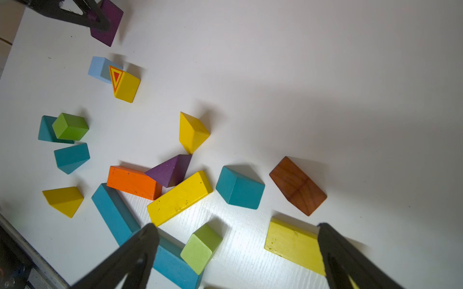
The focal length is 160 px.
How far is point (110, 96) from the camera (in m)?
0.278
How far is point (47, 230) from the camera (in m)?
0.281
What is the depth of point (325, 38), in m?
0.194
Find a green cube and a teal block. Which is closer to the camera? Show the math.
Green cube: pixel (70, 125), depth: about 26.0 cm
Teal block: pixel (238, 189), depth: about 17.7 cm
Depths: 17.7 < 26.0
Closer to the camera: teal block
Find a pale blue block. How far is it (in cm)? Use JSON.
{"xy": [98, 70], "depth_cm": 25.5}
